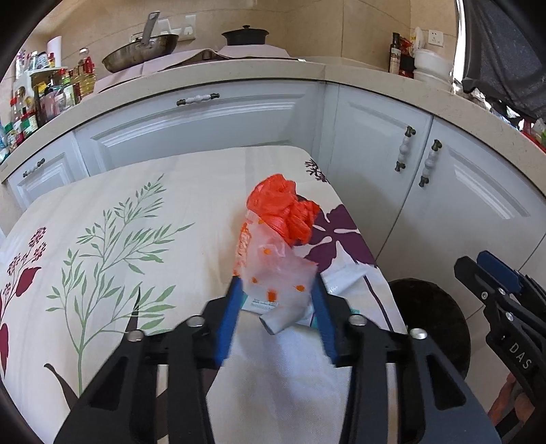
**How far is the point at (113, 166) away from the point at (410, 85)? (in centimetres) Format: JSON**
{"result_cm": 80.2}

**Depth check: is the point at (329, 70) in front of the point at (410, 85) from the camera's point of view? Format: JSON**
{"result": false}

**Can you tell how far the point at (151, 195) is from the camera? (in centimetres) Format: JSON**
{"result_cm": 25.0}

